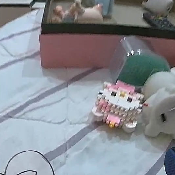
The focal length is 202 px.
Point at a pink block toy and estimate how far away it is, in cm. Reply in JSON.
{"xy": [118, 104], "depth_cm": 17.4}
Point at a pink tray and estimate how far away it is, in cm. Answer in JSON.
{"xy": [84, 49], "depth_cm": 22.7}
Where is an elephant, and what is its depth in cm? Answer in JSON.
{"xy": [166, 111], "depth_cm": 16.1}
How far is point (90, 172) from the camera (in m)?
0.151
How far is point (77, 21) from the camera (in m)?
0.277
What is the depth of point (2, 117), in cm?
18.1
